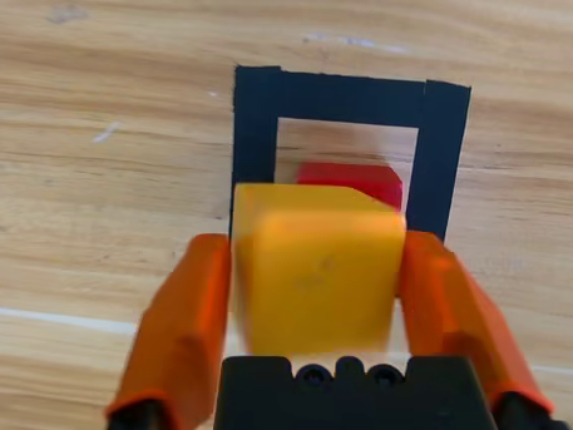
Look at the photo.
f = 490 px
Could you estimate how far the yellow cube located at (320,272) is from the camera? (Unit: m) -> Approximately 0.121 m.
Could you estimate how far point (455,419) is from the camera? (Unit: m) -> Approximately 0.069 m.
Could you estimate how far point (271,319) is from the camera? (Unit: m) -> Approximately 0.123 m.
Could you estimate how far point (425,277) is from the camera? (Unit: m) -> Approximately 0.115 m.
Could you estimate how far point (276,67) is from the camera? (Unit: m) -> Approximately 0.215 m.
Could you estimate how far point (108,230) is from the camera? (Unit: m) -> Approximately 0.239 m.
Point (519,420) and point (60,355): which of them is farther from the lens? -> Point (60,355).
